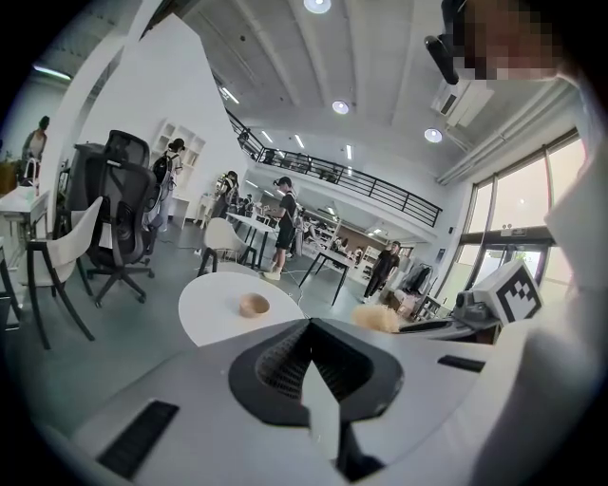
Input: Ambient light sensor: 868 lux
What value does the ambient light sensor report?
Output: The ambient light sensor reports 868 lux.
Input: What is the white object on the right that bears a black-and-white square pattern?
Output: It is a white block-like object bearing a printed visual marker.
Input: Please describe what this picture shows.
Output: A fisheye view from a gripper shows a bright, high-ceilinged indoor space with tables, chairs, several people standing in the background, and a railed upper level.
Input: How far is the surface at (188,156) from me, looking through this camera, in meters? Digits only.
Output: 2.16
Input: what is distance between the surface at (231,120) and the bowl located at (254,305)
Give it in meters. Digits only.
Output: 6.11
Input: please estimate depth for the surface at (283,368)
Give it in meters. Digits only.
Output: 0.07
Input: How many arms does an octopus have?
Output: Eight arms.
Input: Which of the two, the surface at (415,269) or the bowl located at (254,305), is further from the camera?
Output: surface at (415,269)
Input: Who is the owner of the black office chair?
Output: The photo cannot tell.
